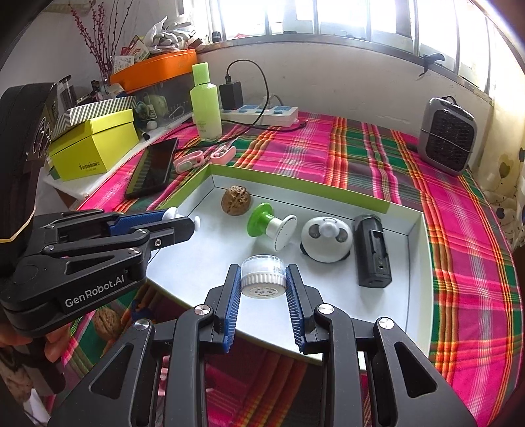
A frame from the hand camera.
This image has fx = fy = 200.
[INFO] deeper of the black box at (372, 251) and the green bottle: green bottle
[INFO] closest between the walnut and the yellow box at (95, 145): walnut
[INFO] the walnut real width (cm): 3
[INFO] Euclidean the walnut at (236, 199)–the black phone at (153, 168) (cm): 19
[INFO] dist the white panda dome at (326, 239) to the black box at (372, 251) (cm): 4
